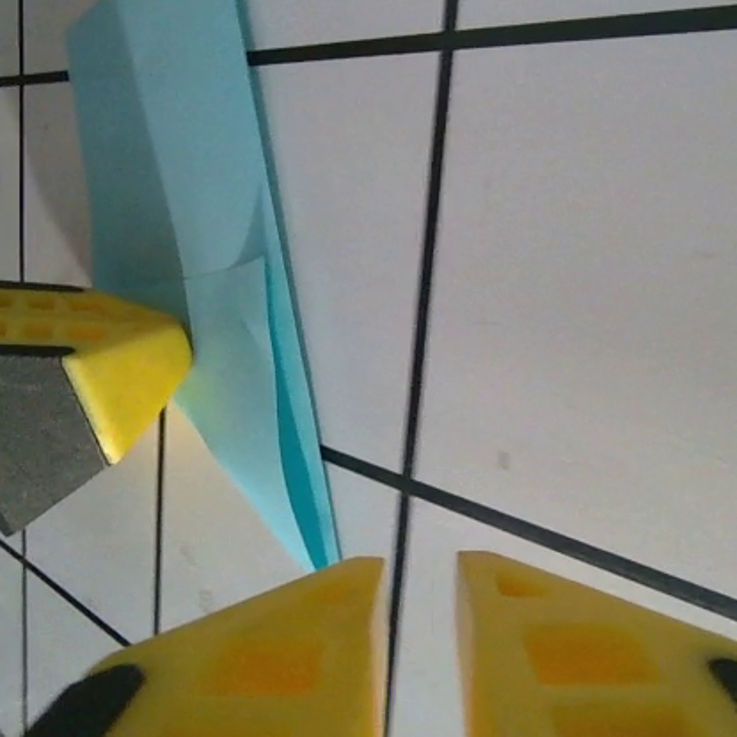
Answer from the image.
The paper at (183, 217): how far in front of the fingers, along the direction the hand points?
~14 cm

